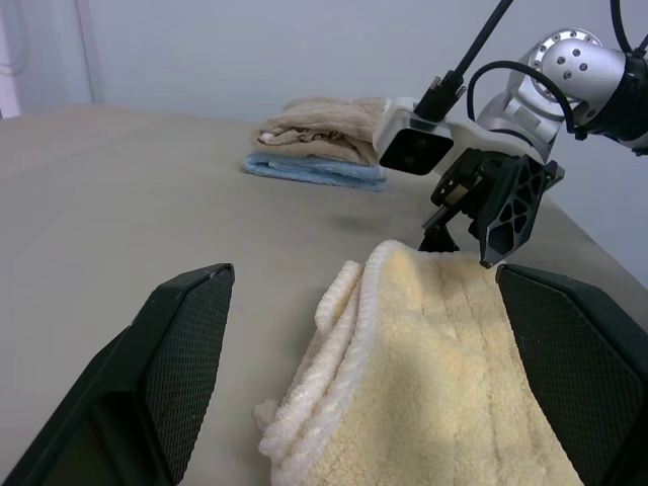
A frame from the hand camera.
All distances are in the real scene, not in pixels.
Query: Tell me how far it is between the spot at pixel (x=640, y=70) and the spot at pixel (x=568, y=36). Tell me briefly.
Result: 5.1cm
Query: the depth at the spot at pixel (x=151, y=347)? Tell me briefly.
Result: About 6.3cm from the camera.
Query: Can you tell how far the spot at pixel (x=217, y=216) is from the camera? Tell me briefly.
Result: Around 33.4cm.
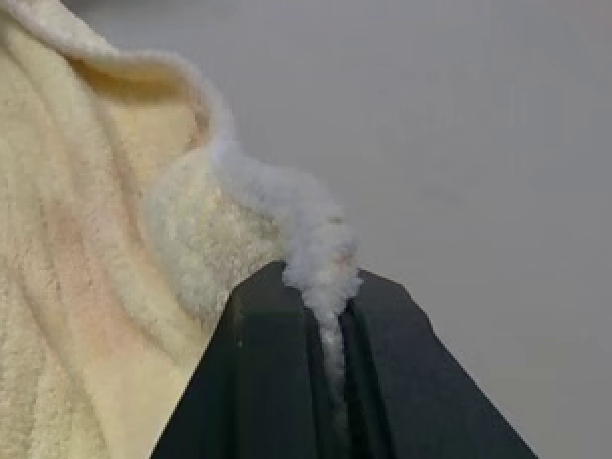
Query: Tell me how far it is between the spot at pixel (x=19, y=327) and the spot at pixel (x=141, y=33). Tell me briefly.
Result: 20.7cm
Query: the depth at the spot at pixel (x=19, y=327)? Tell me briefly.
Result: About 23.5cm from the camera.
Query: Can you tell how far the spot at pixel (x=141, y=33) is from the camera? Tell me briefly.
Result: Around 39.6cm.
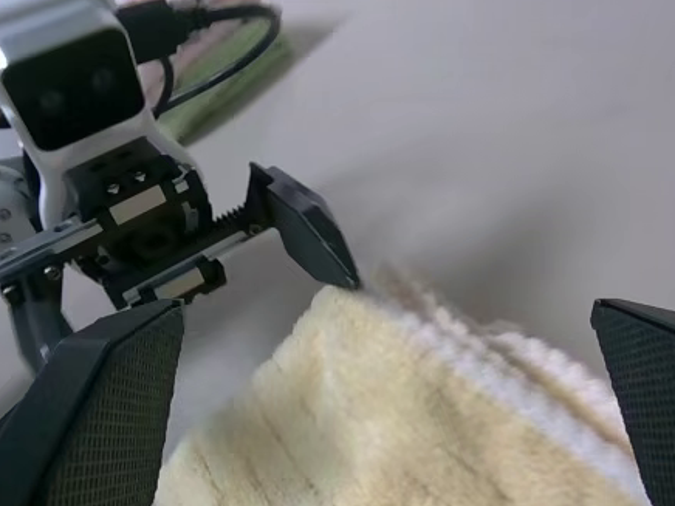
Query: Tell me how far it is between the spot at pixel (x=79, y=372) and the spot at pixel (x=499, y=463). Tell me briefly.
Result: 13.0cm
Query: the depth at the spot at pixel (x=27, y=228)? Tell me briefly.
Result: About 26.1cm from the camera.
Query: Can you tell how far the spot at pixel (x=79, y=372) is from the camera? Tell me briefly.
Result: Around 6.9cm.
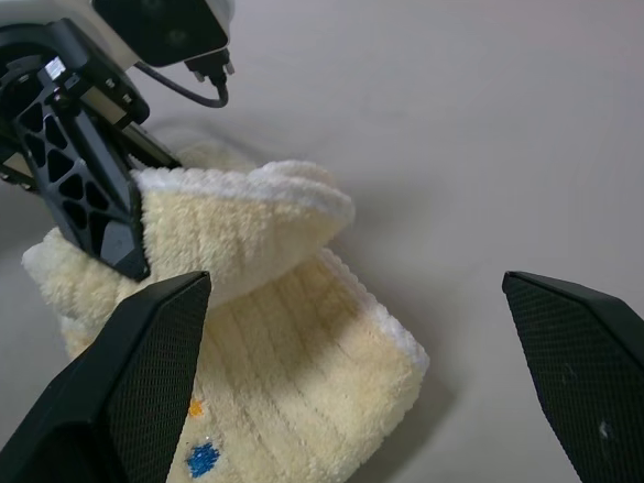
Query: Tell me how far it is between the spot at pixel (x=71, y=217) and the spot at pixel (x=104, y=146). Tell me briefly.
Result: 2.5cm
Query: the depth at the spot at pixel (x=104, y=146)? Tell me briefly.
Result: About 13.8cm from the camera.
Query: Can you tell how far the spot at pixel (x=71, y=217) is from the camera? Tell me briefly.
Result: Around 13.4cm.
